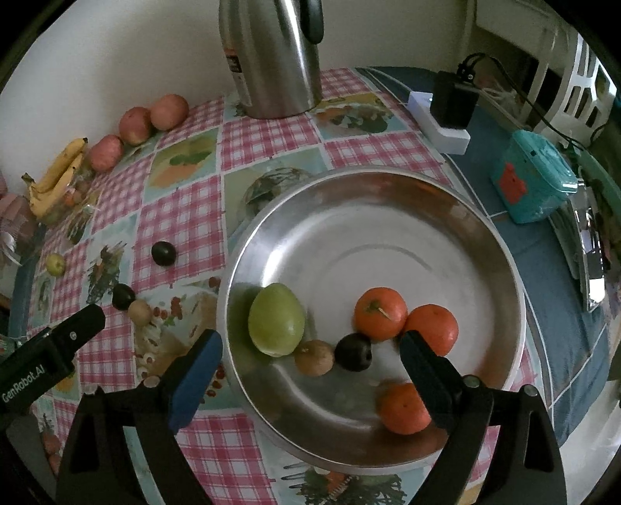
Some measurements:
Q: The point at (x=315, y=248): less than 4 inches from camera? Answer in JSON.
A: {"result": false}
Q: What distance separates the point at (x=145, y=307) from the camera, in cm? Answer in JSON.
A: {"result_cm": 18.1}
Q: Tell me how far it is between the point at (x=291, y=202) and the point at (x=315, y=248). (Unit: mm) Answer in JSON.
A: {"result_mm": 43}
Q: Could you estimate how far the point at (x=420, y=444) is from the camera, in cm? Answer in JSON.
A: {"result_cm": 11.4}
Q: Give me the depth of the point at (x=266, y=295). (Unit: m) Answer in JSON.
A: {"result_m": 0.159}
